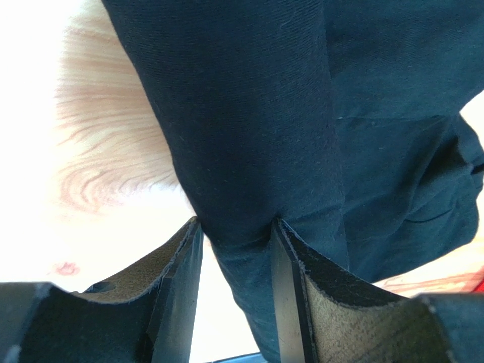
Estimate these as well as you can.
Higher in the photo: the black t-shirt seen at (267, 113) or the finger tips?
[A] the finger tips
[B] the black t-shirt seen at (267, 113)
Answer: [B] the black t-shirt seen at (267, 113)
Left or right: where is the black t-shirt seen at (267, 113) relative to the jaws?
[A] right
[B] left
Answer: [A] right
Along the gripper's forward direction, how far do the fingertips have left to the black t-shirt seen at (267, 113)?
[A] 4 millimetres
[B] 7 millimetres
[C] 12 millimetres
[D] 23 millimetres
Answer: [D] 23 millimetres
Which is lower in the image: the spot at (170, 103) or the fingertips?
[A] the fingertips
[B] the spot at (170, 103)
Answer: [A] the fingertips
